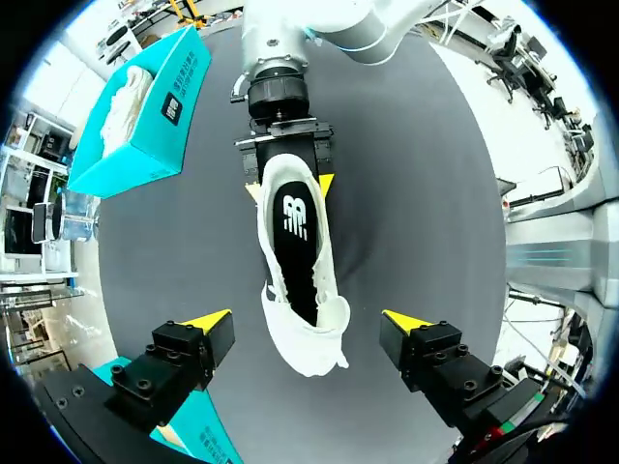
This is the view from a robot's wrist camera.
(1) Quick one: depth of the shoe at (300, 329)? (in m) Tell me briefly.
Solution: Maybe 0.215 metres.
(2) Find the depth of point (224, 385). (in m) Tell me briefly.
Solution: It's about 0.291 metres away.
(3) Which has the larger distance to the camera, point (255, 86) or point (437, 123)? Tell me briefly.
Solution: Point (437, 123) is farther.
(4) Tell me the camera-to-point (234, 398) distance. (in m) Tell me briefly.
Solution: Approximately 0.289 metres.
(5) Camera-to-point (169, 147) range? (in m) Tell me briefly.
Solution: I'd say 0.274 metres.
